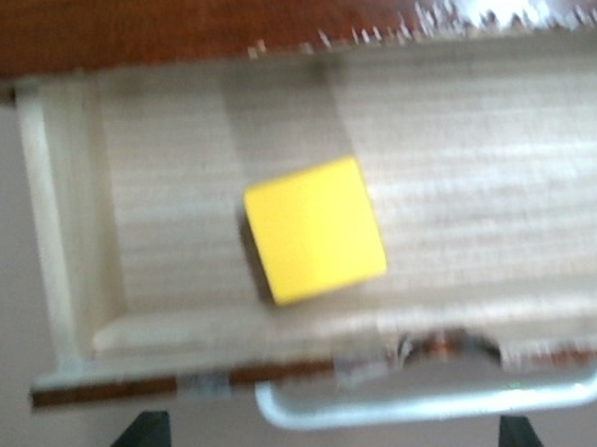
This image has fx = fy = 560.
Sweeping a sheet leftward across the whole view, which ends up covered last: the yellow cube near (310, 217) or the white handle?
The yellow cube
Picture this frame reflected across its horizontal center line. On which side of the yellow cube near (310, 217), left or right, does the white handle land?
Right
